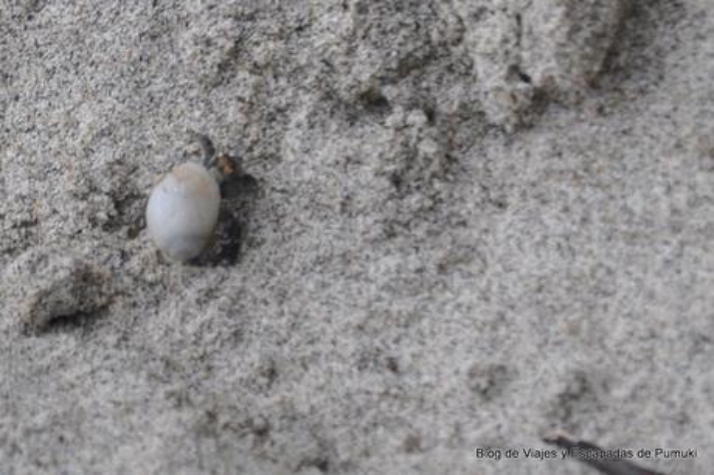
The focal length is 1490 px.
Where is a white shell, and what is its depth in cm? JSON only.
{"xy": [183, 211], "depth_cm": 22.9}
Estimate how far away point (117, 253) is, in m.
0.237
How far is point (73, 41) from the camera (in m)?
0.253
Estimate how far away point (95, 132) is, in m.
0.245
